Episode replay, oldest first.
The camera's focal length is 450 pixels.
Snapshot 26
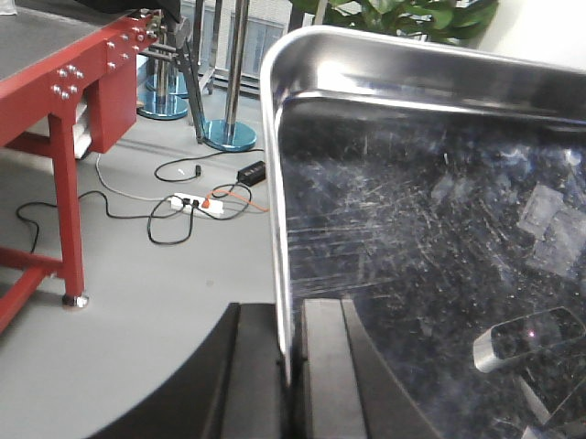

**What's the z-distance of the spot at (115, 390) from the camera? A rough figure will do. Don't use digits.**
one hundred twenty-six centimetres

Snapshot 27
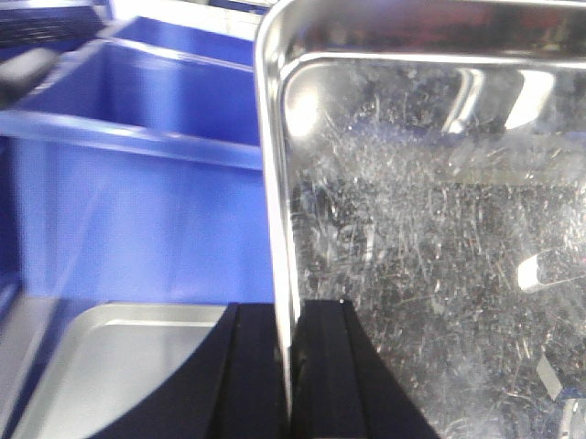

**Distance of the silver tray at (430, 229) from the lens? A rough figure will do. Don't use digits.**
nineteen centimetres

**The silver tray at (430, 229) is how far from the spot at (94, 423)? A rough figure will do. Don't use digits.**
twenty-nine centimetres

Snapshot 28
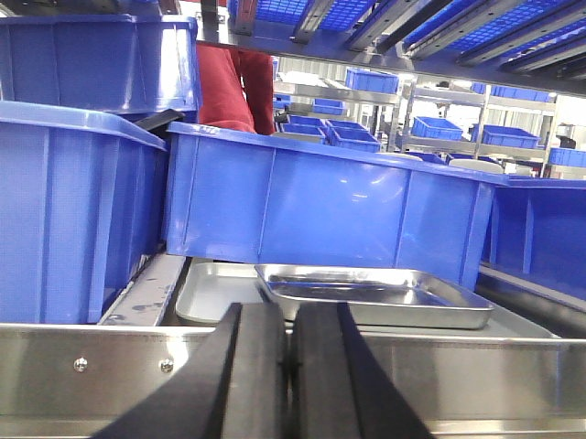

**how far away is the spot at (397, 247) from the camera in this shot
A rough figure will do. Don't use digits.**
sixty-three centimetres

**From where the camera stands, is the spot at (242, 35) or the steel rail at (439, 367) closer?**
the steel rail at (439, 367)

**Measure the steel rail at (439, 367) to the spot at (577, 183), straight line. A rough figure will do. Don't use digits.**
forty-four centimetres

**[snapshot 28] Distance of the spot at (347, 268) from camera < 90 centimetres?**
yes

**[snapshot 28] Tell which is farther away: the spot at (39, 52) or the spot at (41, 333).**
the spot at (39, 52)

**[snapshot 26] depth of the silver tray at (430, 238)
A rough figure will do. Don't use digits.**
nineteen centimetres

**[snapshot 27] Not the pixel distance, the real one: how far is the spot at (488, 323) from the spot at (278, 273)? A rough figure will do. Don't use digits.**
eleven centimetres

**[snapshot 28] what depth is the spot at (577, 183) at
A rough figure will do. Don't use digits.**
sixty-four centimetres

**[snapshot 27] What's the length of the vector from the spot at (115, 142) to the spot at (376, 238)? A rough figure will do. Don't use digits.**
twenty-three centimetres

